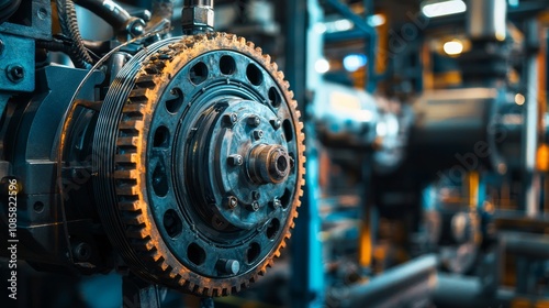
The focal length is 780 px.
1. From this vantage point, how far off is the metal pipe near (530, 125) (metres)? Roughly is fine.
4.3
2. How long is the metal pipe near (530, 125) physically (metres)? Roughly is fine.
1.1
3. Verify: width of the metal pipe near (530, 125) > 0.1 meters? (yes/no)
no
